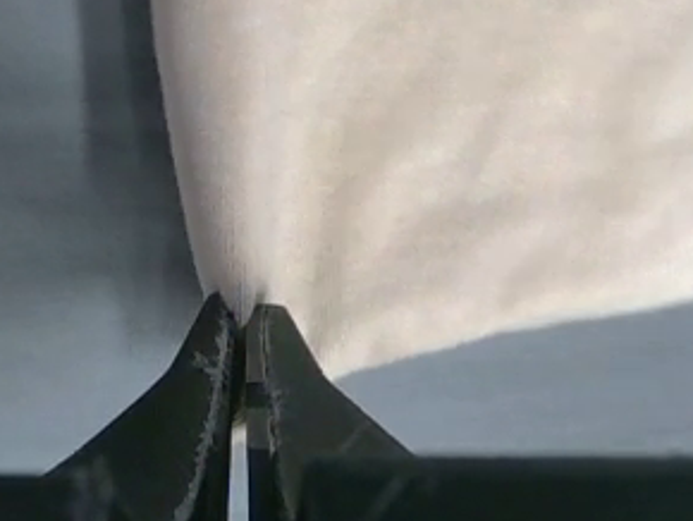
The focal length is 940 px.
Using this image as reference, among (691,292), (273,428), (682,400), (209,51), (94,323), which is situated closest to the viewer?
(273,428)

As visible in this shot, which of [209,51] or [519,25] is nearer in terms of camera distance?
[209,51]

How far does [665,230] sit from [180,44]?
4.45 inches

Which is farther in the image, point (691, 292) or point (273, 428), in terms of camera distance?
point (691, 292)

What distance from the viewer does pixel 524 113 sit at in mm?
169

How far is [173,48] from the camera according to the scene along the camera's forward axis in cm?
13.3

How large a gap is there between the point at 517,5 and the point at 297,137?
0.149 feet

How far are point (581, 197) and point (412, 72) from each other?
49mm

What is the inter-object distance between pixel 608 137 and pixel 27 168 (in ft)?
0.35

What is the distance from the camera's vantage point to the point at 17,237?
0.14m

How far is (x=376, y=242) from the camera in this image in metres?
0.16

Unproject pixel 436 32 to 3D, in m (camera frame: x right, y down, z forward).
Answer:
(0.014, -0.037, 0.153)

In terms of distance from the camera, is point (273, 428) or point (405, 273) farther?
point (405, 273)

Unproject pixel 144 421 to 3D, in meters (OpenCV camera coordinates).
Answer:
(-0.020, 0.016, 0.094)

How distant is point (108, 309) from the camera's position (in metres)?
0.16

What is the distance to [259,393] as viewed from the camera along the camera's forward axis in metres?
0.11

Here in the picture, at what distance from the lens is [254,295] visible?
151 millimetres

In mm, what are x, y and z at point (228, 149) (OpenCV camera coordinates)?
(-18, -17, 139)

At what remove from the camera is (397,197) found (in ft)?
0.53

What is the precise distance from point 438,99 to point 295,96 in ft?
0.09

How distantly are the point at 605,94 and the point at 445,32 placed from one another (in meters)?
0.04

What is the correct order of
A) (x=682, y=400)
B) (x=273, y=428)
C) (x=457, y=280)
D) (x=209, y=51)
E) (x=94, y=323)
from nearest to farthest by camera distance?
1. (x=273, y=428)
2. (x=209, y=51)
3. (x=94, y=323)
4. (x=457, y=280)
5. (x=682, y=400)

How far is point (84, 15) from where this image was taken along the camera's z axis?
13.2 centimetres
